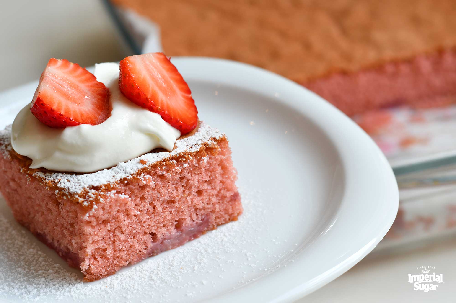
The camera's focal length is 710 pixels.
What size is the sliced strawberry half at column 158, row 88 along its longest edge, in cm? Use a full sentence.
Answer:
Measured along its longest side, the sliced strawberry half at column 158, row 88 is about 3.0 centimetres.
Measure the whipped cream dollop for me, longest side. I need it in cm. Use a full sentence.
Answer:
In real life, the whipped cream dollop is about 4.9 centimetres long.
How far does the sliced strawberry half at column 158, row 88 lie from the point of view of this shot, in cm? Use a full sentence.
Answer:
From the lens, the sliced strawberry half at column 158, row 88 is about 21.5 centimetres away.
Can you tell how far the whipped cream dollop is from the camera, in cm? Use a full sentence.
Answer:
From the viewpoint of this photo, the whipped cream dollop is 20.2 centimetres away.
